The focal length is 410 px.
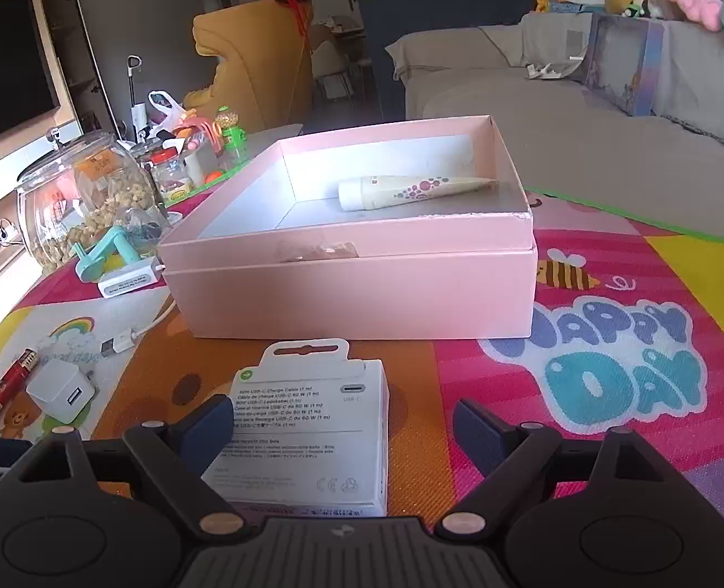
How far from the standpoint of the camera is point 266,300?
21.1 cm

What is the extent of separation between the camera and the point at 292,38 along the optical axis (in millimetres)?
1712

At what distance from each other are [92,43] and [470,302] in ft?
11.618

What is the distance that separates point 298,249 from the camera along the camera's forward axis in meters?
0.190

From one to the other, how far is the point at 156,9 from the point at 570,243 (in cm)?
448.5

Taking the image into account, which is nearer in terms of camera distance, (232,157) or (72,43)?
(232,157)

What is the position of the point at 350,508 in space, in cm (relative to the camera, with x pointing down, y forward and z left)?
(6.0, 10.4, 0.3)

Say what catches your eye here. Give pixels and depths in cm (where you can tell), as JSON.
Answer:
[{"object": "white adapter", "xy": [128, 280], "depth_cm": 31.2}, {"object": "plug", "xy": [114, 346], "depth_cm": 24.7}, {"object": "white cable pack", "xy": [315, 430]}, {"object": "open pink box", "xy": [354, 287], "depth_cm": 19.5}, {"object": "white charger", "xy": [62, 392], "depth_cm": 19.3}, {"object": "glass jar", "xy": [79, 199]}]

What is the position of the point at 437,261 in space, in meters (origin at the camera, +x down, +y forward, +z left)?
(-0.014, 0.177, -0.033)

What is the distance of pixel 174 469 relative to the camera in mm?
67

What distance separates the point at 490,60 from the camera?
64.67 inches

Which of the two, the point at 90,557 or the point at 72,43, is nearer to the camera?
the point at 90,557

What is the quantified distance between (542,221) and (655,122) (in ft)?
2.426

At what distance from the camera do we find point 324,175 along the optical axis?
1.177 feet

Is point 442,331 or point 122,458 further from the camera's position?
point 442,331

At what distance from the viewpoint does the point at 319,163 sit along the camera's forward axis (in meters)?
0.353

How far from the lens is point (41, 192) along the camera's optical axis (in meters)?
0.531

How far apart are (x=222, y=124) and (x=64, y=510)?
1.380 metres
